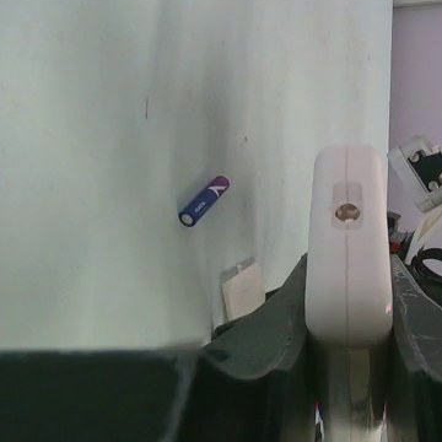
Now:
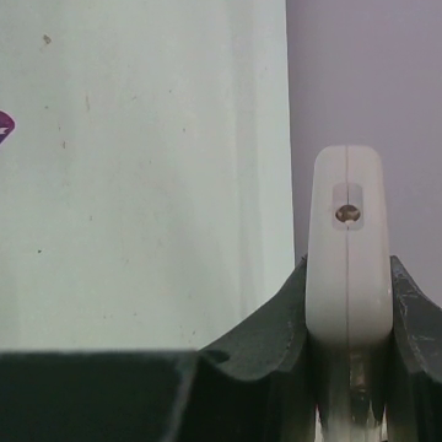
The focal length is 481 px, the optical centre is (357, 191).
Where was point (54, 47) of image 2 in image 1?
[249, 144]
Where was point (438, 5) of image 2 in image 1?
out of view
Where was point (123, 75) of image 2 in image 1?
[279, 167]
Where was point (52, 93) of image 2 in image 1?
[244, 172]
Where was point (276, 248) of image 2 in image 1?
hidden
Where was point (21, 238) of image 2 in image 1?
[218, 259]
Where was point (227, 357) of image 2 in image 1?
on the gripper
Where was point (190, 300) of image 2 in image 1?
hidden
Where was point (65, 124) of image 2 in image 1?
[247, 192]
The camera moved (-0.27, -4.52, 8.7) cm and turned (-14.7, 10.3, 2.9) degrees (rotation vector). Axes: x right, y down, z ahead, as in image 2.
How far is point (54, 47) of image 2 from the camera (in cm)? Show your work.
Match in image 1: (249, 144)
Lens distortion: small
Corrected for the turn = (249, 144) rotated by (14.7, -10.3, -2.9) degrees = (137, 14)
Disparity in x = 137 - 54 = 83 px
Pixels from centre = 137 - 357 = -220 px
Depth = (focal length * move right - pixels from centre * move ahead) / disparity = (481 * (-0.27) - (-220) * 8.7) / 83 = (-129.87 - (-1914)) / 83 = 1784.13 / 83 = 21.5 cm
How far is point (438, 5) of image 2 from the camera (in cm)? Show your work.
Match in image 1: out of view, so can't triangulate
Depth by eye: about 76.1 cm
